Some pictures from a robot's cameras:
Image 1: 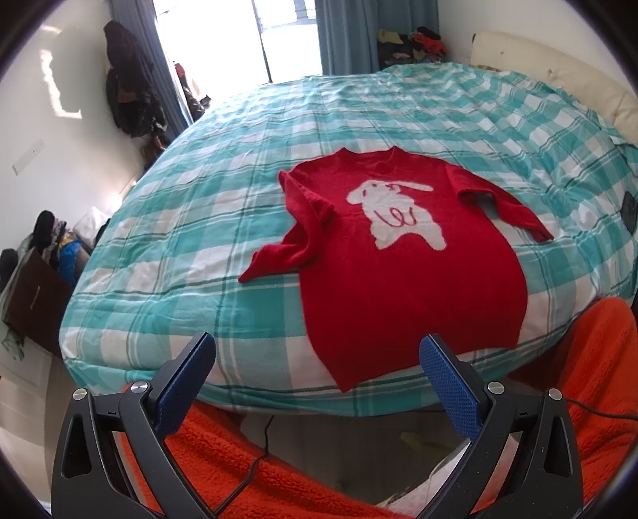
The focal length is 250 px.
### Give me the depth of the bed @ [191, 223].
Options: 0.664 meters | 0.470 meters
0.470 meters

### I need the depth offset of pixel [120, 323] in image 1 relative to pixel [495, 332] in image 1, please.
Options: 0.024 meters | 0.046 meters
0.046 meters

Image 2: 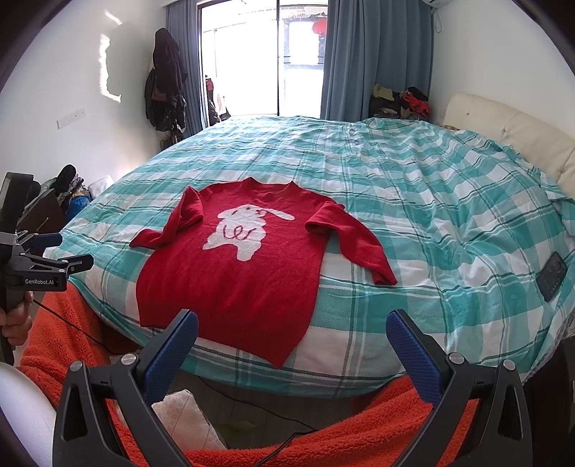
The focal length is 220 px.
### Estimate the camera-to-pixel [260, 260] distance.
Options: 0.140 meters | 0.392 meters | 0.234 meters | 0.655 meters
0.392 meters

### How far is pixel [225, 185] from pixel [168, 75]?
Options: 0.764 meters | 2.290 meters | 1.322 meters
2.290 meters

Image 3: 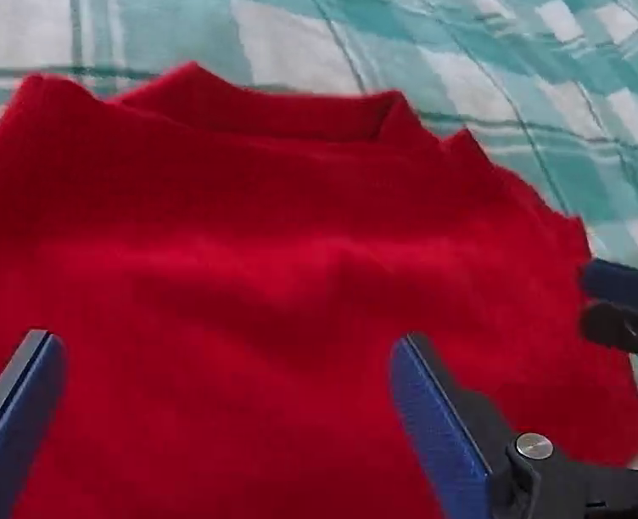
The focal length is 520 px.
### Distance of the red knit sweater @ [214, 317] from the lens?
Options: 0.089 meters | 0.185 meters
0.185 meters

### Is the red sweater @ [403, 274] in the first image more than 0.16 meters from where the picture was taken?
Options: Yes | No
Yes

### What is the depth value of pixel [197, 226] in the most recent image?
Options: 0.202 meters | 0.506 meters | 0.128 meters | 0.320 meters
0.202 meters

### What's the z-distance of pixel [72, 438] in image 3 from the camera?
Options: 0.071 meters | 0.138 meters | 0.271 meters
0.138 meters

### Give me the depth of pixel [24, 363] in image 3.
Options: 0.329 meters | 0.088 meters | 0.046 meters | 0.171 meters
0.088 meters

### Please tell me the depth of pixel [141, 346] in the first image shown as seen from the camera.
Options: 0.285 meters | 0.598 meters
0.285 meters

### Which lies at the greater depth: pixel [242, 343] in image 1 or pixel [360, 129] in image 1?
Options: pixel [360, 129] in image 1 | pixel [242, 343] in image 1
pixel [360, 129] in image 1

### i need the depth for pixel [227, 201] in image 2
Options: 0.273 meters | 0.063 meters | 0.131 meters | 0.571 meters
0.571 meters

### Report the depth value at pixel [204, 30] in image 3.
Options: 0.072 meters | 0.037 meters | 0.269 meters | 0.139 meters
0.269 meters

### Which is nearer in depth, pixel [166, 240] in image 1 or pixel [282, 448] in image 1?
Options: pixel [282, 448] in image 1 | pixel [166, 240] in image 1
pixel [166, 240] in image 1

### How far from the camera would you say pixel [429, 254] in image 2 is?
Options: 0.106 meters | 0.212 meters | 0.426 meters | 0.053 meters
0.426 meters

